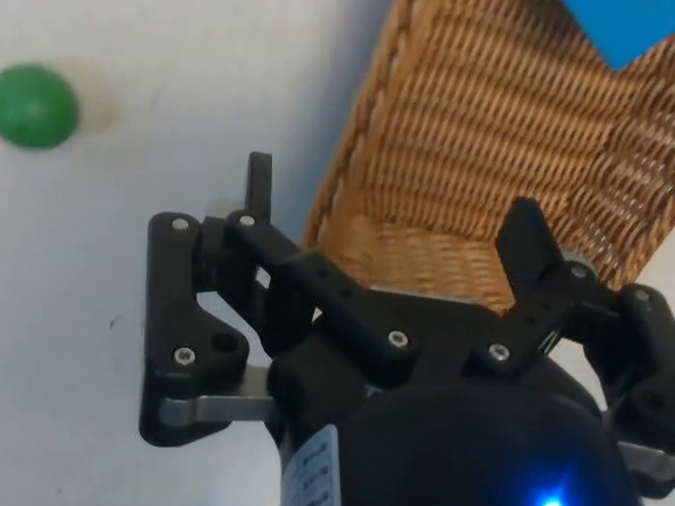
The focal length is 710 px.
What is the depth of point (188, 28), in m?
0.364
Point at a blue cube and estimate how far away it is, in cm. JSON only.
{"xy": [627, 29], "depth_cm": 30.3}
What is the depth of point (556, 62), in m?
0.370
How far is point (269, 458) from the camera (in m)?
0.601
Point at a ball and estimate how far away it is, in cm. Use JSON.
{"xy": [33, 105], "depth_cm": 34.6}
